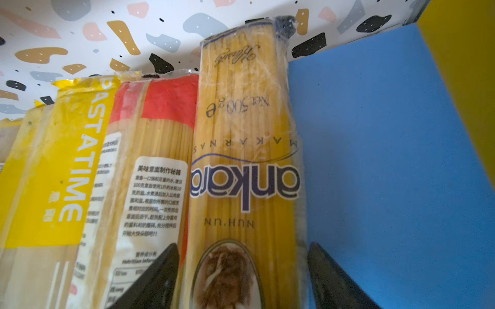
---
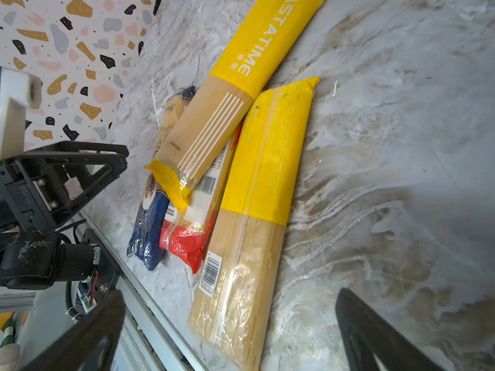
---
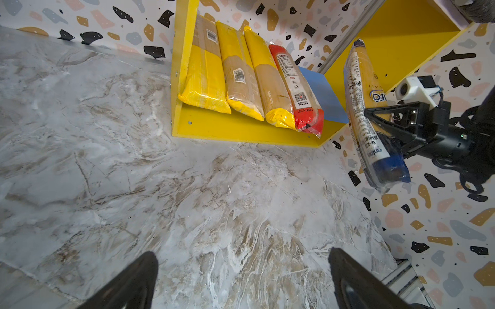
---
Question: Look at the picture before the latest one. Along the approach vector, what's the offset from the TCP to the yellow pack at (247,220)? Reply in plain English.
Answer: Estimated 11 cm.

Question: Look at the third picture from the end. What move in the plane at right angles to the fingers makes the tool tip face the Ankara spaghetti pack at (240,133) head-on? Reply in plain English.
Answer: Slide 0 cm to the left and 5 cm up.

